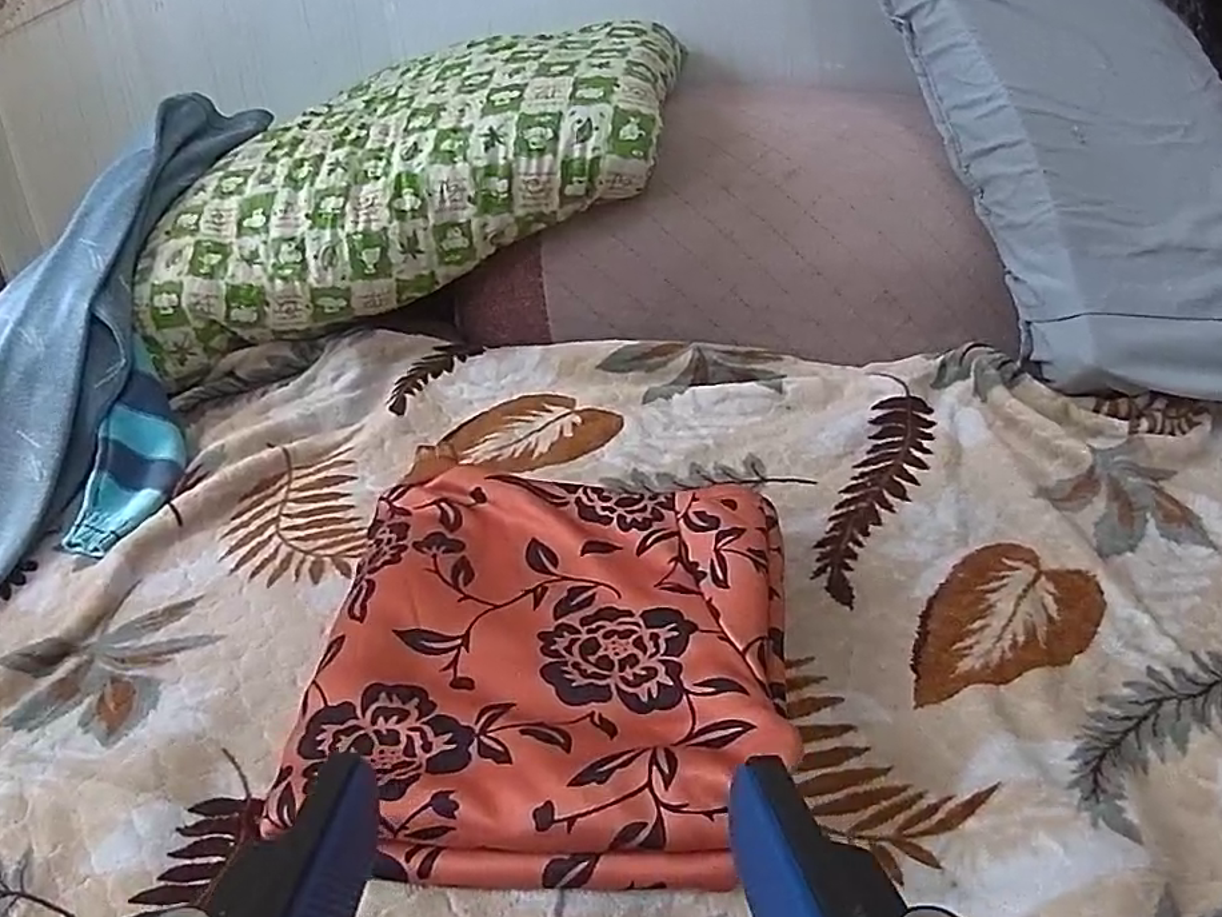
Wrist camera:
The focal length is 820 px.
> Given a maximum jaw aperture of 40 cm, is the orange floral garment @ column 548, row 668 narrow enough to be grasped between the jaws? (Y/N)
Y
> In the frame, which way do you look from the grey pillow @ column 1157, row 251 to find the orange floral garment @ column 548, row 668: down or up?
down
> Image-space vertical direction needed to move the green checked pillow @ column 386, row 191 onto the orange floral garment @ column 548, row 668: up or down?
down
> Is the orange floral garment @ column 548, row 668 a place that the green checked pillow @ column 386, row 191 reaches by moving closer to the camera or farther from the camera?
closer
> which way should the grey pillow @ column 1157, row 251 move sideways to be horizontally centered in the image? one word please.
left
> left or right: which way does the orange floral garment @ column 548, row 668 go to reach the grey pillow @ column 1157, row 251?
right
> is the green checked pillow @ column 386, row 191 left or right of the grey pillow @ column 1157, row 251 in this picture?
left
